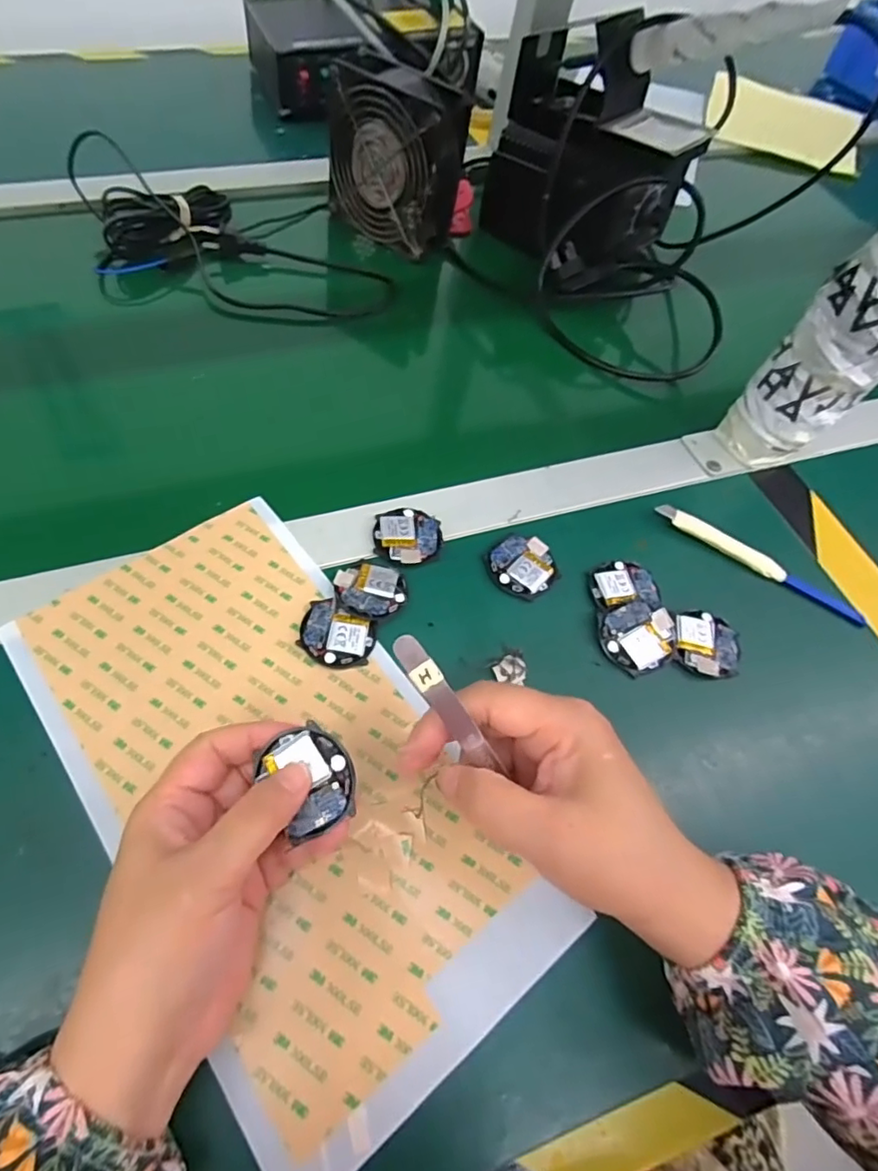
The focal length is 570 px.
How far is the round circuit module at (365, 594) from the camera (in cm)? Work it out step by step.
Opposite edges: (334, 589), (407, 589)
Real size: about 4.3 cm
Size in the image = 407 - 334 = 73 px
Distance from the camera = focal length * real size / size in the image = 570 * 4.3 / 73 = 33.6 cm
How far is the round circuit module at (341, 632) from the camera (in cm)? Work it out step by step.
Opposite edges: (303, 617), (368, 656)
Real size: about 4.4 cm
Size in the image = sqrt((368 - 303)^2 + (656 - 617)^2) = 76 px
Distance from the camera = focal length * real size / size in the image = 570 * 4.4 / 76 = 33.0 cm
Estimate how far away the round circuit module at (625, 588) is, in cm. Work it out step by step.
Opposite edges: (590, 588), (658, 588)
Real size: about 4.3 cm
Size in the image = 658 - 590 = 68 px
Distance from the camera = focal length * real size / size in the image = 570 * 4.3 / 68 = 36.0 cm
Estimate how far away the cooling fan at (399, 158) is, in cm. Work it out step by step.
Opposite edges: (409, 66), (409, 258)
Real size: about 17.1 cm
Size in the image = 258 - 66 = 192 px
Distance from the camera = focal length * real size / size in the image = 570 * 17.1 / 192 = 50.8 cm
